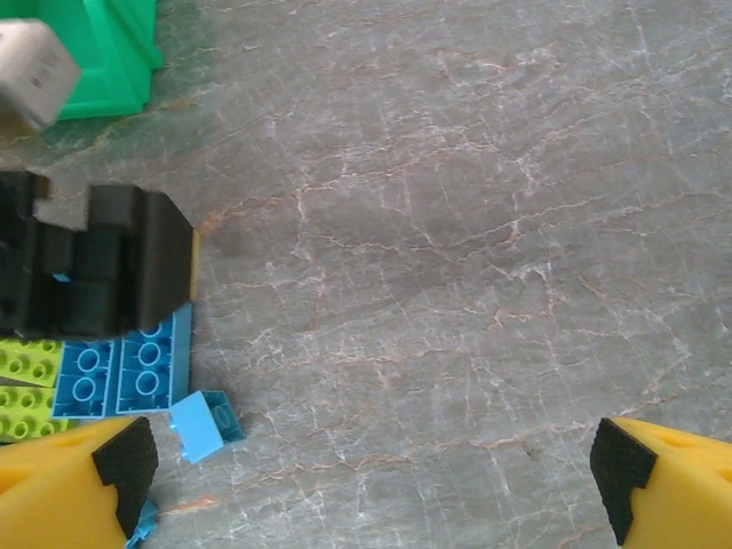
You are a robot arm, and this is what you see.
If I tell someone standing where the camera is to look right of the small blue block at (204,422) to find the lime brick at (26,360), is that correct advice? no
Suppose someone rolled the small blue block at (204,422) directly at the lime brick at (26,360). Would it head toward the left or right of the photo? left
